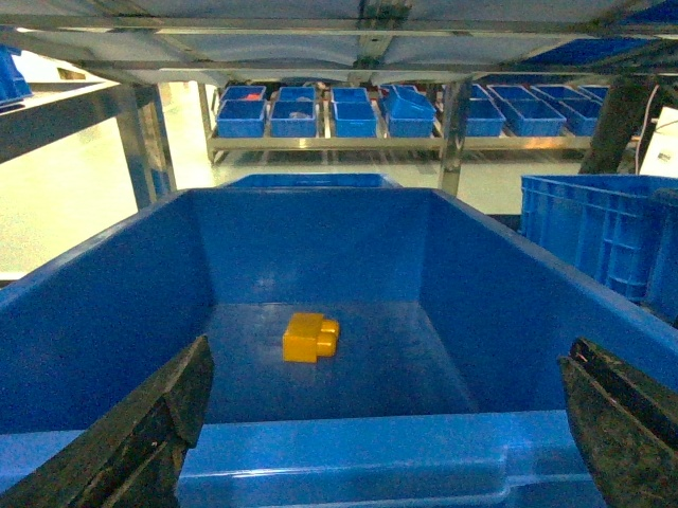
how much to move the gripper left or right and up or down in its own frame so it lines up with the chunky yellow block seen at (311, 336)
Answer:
left: 45 mm, down: 246 mm
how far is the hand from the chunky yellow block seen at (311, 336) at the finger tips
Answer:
389 mm
